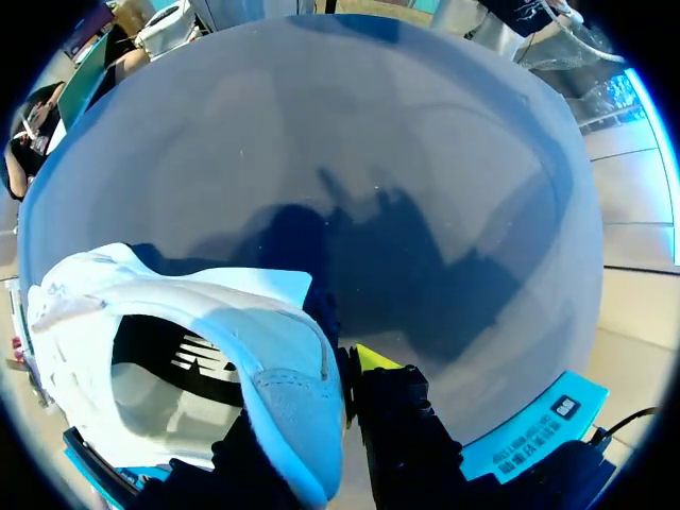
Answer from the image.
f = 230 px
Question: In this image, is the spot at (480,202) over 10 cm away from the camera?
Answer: Yes.

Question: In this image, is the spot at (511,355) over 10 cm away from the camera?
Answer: Yes.

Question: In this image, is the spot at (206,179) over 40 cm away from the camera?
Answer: No.

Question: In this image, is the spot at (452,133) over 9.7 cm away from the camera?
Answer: Yes.

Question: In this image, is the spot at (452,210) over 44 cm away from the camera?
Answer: No.

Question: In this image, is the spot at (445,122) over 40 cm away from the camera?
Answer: No.

